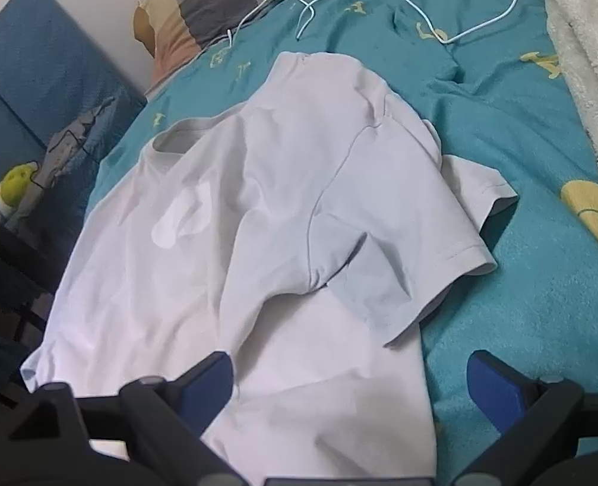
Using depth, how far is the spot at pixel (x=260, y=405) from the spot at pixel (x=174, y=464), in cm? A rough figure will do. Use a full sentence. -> A straight line from the spot at pixel (x=260, y=405) to the spot at pixel (x=174, y=464) would be 16 centimeters long.
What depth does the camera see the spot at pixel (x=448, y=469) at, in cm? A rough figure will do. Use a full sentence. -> The distance between the lens and the spot at pixel (x=448, y=469) is 17 centimeters.
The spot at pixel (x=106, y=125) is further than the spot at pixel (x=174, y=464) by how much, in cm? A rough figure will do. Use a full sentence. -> The additional distance from the camera to the spot at pixel (x=106, y=125), beyond the spot at pixel (x=174, y=464), is 98 centimeters.
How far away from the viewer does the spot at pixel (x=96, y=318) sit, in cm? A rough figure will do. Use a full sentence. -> Relative to the camera, the spot at pixel (x=96, y=318) sits at a depth of 44 centimeters.
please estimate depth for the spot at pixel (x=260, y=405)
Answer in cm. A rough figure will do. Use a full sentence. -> The range from the camera to the spot at pixel (x=260, y=405) is 22 centimeters.
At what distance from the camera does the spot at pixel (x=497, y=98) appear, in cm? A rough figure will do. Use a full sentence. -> The picture puts the spot at pixel (x=497, y=98) at a depth of 33 centimeters.
